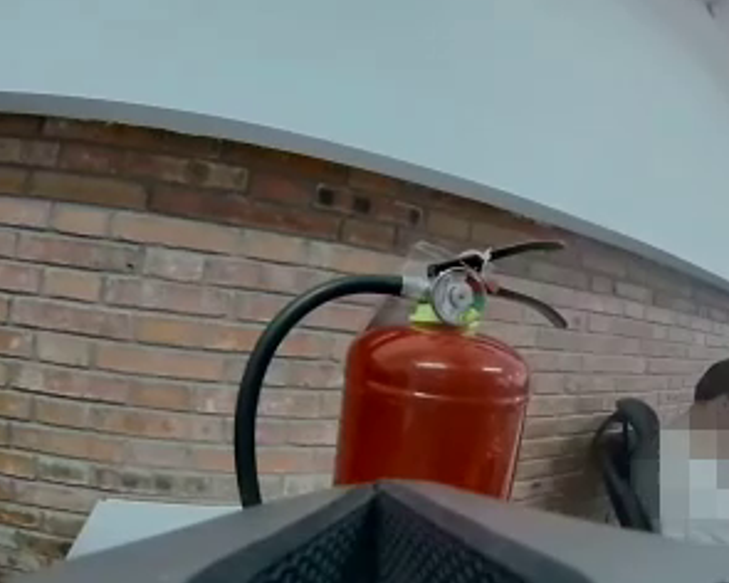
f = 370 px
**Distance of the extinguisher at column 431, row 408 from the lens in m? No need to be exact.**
0.20 m

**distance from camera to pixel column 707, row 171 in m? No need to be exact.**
1.01 m

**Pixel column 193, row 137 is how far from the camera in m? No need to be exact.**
0.64 m

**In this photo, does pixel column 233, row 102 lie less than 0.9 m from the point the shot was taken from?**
yes

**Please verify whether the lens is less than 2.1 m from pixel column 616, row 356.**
yes

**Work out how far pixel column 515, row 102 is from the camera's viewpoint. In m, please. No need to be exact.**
0.71 m

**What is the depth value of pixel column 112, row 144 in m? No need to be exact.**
0.60 m

